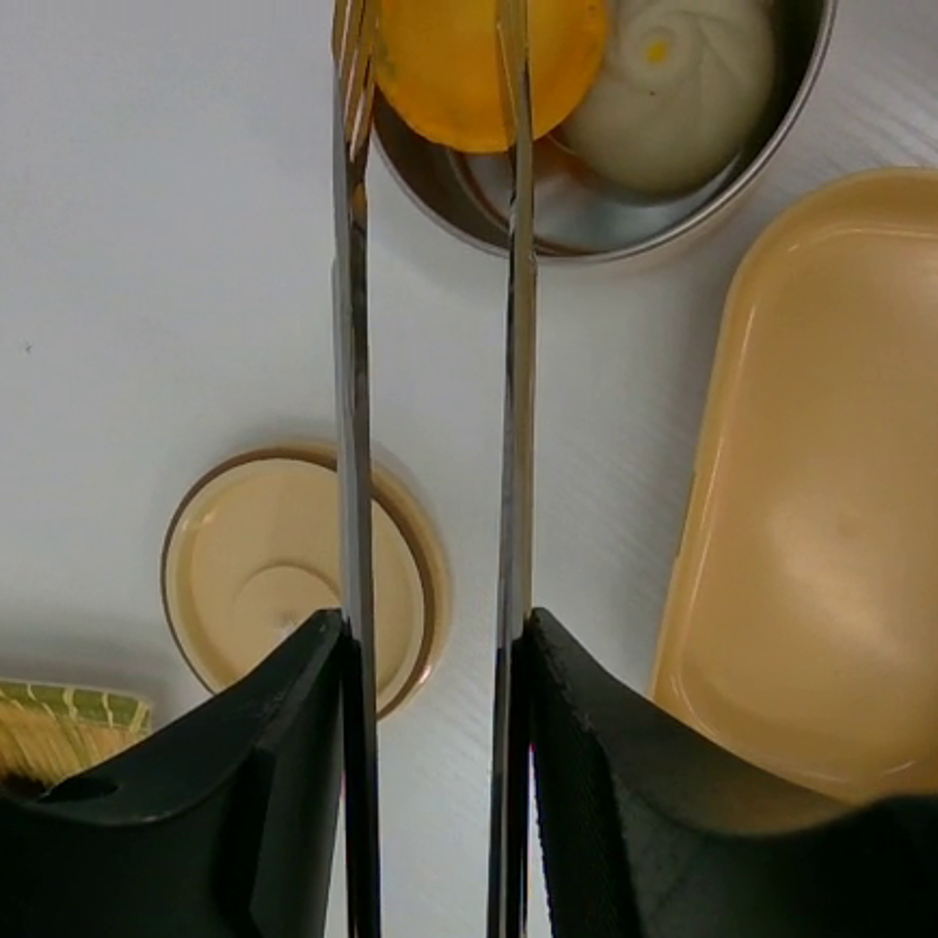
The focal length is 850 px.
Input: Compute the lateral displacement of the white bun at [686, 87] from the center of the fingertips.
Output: Estimate: 6.6 centimetres to the right.
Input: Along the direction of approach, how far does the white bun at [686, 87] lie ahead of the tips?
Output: Approximately 14.8 centimetres.
